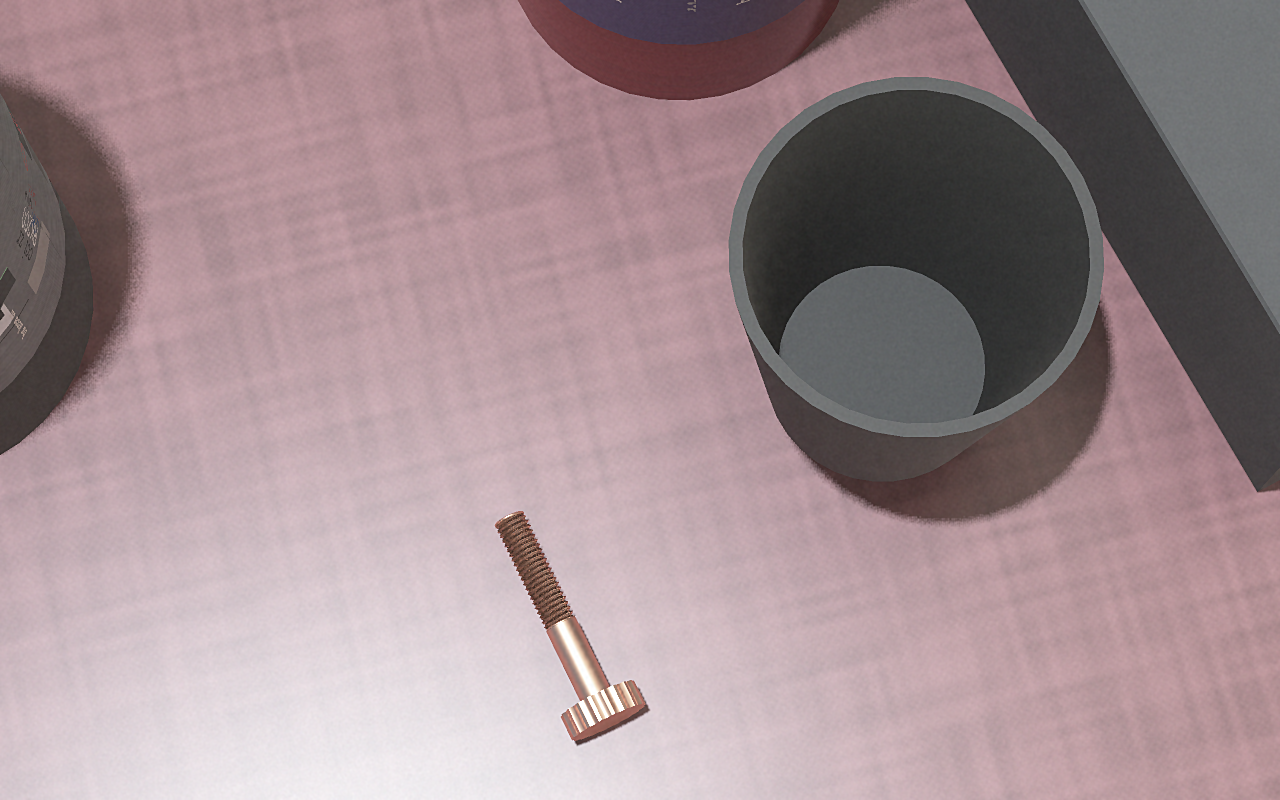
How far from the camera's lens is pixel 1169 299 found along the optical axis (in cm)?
75.2

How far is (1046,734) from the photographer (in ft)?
2.454

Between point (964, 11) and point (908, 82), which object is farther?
point (964, 11)

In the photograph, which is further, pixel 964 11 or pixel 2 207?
pixel 964 11

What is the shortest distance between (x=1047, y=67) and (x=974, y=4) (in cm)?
4.0

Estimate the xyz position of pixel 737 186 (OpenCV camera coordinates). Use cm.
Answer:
(2.4, -5.3, 78.0)

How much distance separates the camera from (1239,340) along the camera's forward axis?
2.353 feet

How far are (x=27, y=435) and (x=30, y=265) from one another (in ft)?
0.254

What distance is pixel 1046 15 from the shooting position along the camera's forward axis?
0.734 m

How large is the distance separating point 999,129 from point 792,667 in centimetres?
14.4

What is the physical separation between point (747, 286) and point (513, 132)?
12.5 centimetres

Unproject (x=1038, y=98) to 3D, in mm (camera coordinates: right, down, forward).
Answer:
(97, -74, 773)

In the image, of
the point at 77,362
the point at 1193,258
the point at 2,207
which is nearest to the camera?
the point at 2,207

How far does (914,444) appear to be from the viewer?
2.227 feet

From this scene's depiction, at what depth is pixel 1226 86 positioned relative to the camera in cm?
70.1

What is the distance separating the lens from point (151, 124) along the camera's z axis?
30.85 inches

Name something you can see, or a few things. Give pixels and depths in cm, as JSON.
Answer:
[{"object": "cup", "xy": [911, 271], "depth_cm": 77.1}]

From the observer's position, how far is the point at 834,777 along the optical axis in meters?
0.745
